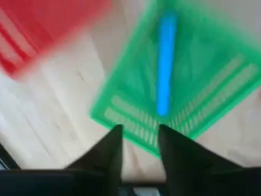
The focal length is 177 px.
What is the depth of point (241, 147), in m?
0.260
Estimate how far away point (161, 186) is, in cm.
30.5
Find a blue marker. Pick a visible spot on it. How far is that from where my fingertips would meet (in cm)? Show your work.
Where the fingertips would meet: at (138, 130), depth: about 11.0 cm
Blue marker: at (166, 65), depth: about 19.3 cm
Forward = object depth - fingertip depth = 19.3 - 11.0 = 8.3 cm
Right of the fingertips: about 3.8 cm
Down from the fingertips: about -5.6 cm
Distance = sqrt(forward^2 + right^2 + down^2) = sqrt(8.3^2 + 3.8^2 + (-5.6)^2) = 10.7 cm
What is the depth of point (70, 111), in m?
0.298
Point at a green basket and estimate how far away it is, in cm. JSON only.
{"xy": [213, 82], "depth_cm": 20.0}
